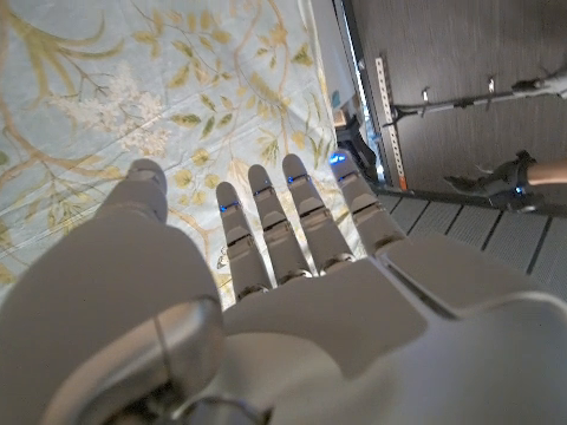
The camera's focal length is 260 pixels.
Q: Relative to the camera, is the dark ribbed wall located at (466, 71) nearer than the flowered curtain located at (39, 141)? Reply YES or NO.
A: NO
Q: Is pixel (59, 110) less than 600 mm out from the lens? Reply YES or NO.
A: YES
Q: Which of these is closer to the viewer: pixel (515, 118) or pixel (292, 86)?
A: Of pixel (515, 118) and pixel (292, 86), the camera is closer to pixel (292, 86).
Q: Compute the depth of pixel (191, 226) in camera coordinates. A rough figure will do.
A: Pixel (191, 226) has a depth from the camera of 484 mm.
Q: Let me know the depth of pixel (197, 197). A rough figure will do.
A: Pixel (197, 197) lies at roughly 484 mm from the camera.
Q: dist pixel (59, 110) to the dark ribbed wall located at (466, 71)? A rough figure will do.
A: The segment joining pixel (59, 110) and the dark ribbed wall located at (466, 71) has a length of 1561 mm.
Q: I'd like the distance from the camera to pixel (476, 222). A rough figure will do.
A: Seen from the camera, pixel (476, 222) lies at a depth of 1637 mm.
